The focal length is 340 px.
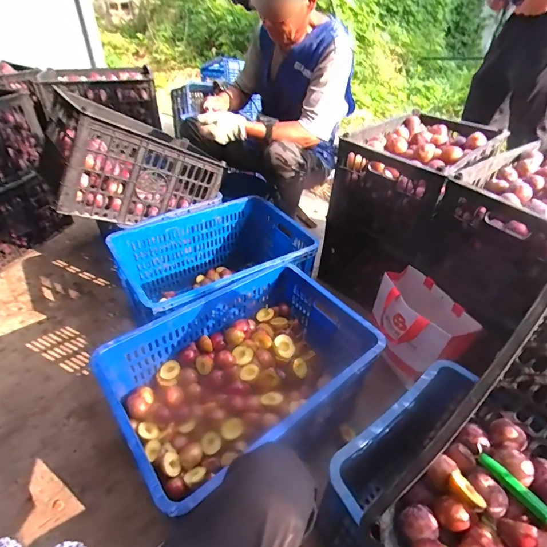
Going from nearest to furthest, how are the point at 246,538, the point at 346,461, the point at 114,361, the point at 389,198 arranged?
the point at 246,538, the point at 346,461, the point at 114,361, the point at 389,198

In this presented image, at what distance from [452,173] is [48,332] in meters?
1.27

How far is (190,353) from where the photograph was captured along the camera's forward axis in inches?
33.48

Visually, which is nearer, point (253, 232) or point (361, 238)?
point (361, 238)

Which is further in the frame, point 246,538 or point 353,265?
point 353,265

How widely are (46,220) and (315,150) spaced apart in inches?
44.61

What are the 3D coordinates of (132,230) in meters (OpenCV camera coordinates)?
(-0.427, -0.131, 1.035)

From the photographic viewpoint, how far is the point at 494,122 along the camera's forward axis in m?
1.58

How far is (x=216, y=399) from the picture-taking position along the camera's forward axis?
32.16 inches

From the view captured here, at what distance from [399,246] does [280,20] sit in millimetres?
759

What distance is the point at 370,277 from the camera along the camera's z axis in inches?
46.18

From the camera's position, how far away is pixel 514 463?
54.7cm

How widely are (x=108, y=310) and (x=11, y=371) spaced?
30.2cm

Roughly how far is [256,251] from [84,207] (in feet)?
1.96

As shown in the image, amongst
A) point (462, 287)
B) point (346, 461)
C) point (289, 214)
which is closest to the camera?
point (346, 461)

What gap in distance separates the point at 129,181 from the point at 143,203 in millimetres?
88

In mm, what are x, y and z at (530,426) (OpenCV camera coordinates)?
(461, 275, 615)

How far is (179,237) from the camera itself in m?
1.17

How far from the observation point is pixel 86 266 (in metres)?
1.41

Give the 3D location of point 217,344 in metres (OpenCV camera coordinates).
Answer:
(-0.144, 0.183, 0.881)

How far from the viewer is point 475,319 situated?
0.86 metres

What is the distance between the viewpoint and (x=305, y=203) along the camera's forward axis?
1786 mm

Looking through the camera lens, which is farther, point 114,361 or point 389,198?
point 389,198
